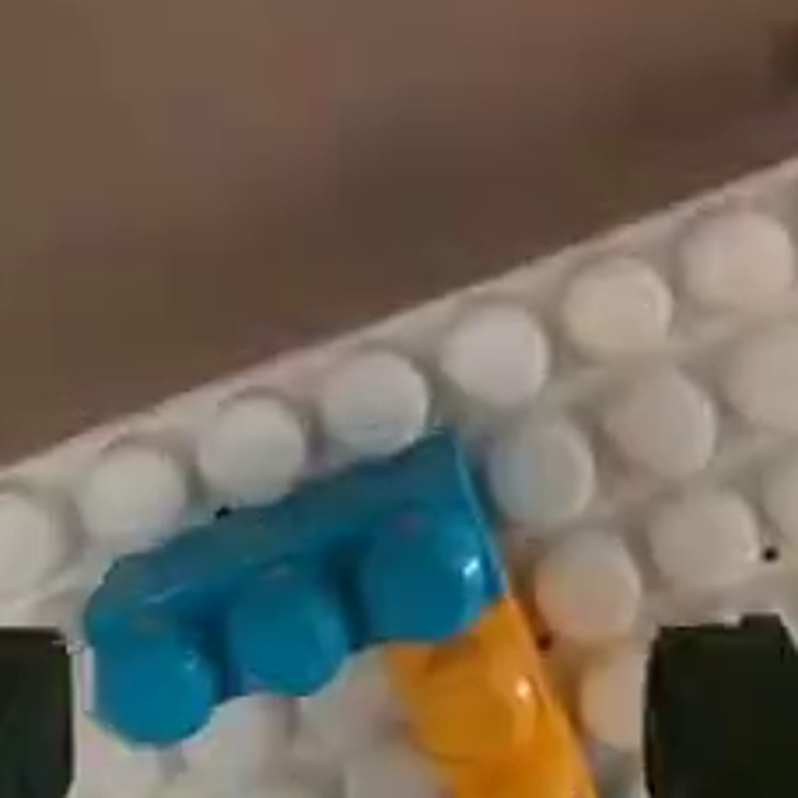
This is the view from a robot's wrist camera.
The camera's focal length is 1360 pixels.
Query: Which one is physically more compact, the blue block located at column 379, row 554 or the orange-yellow block located at column 481, row 698?
Result: The orange-yellow block.
Query: is the blue block located at column 379, row 554 down or up from the orange-yellow block located at column 481, row 698 in the photo? one word answer
Result: Up.
